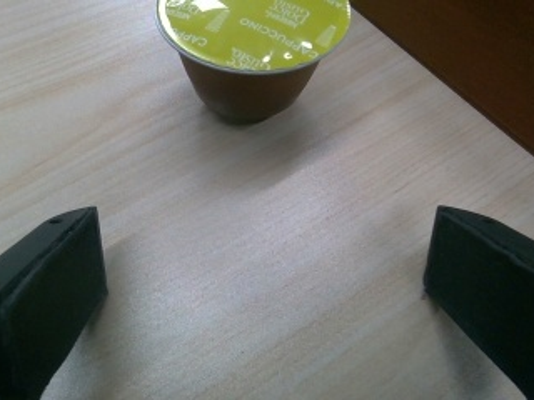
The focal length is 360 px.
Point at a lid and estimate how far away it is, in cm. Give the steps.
Location: (254, 35)
Edge pixels: (164, 35), (342, 35)
Apparent span = 342 - 164 = 178 px
True span: about 5.0 cm
Distance = focal length * true span / apparent span = 360 * 5.0 / 178 = 10.1 cm
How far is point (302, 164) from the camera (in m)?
0.124
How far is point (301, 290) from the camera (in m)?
0.104
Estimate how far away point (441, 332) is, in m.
0.099
